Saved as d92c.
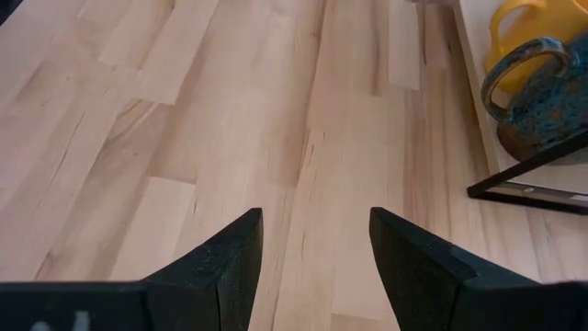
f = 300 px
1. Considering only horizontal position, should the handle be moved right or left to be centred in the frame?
left
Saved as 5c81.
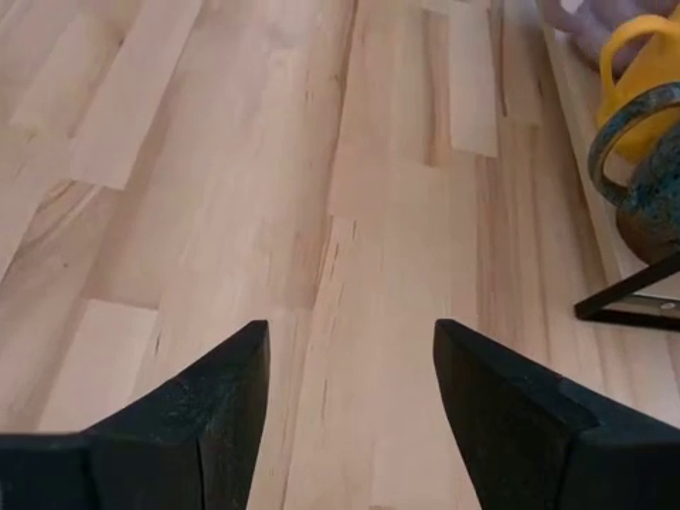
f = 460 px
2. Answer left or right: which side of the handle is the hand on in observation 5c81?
left
